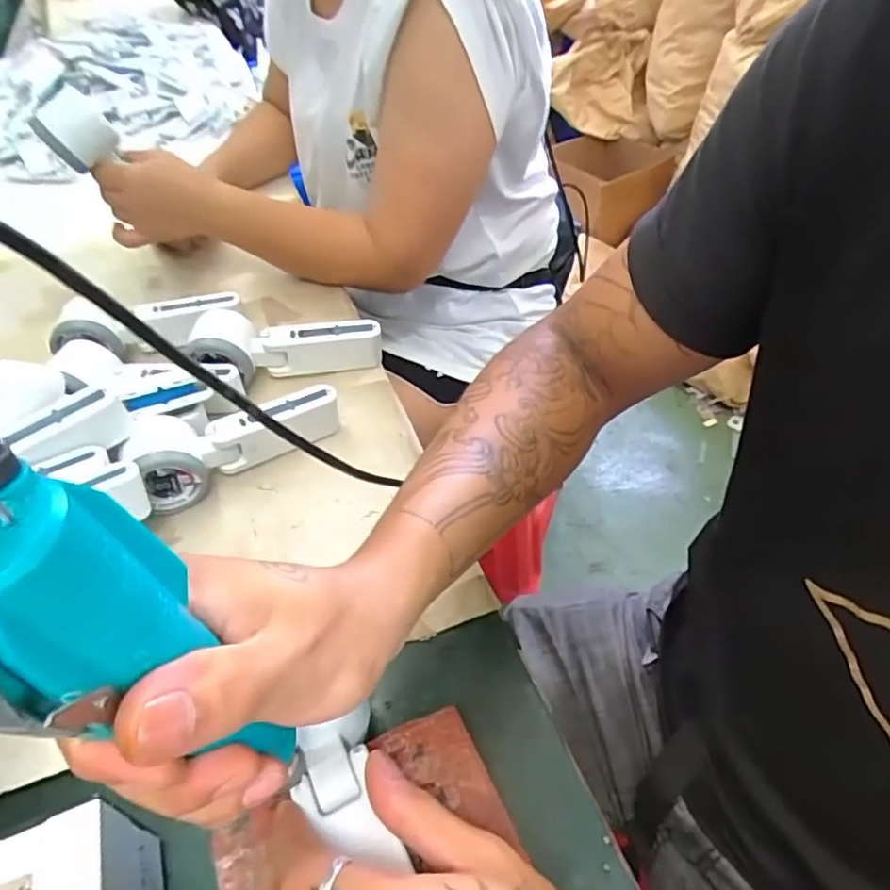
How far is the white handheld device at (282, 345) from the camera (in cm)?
55.7
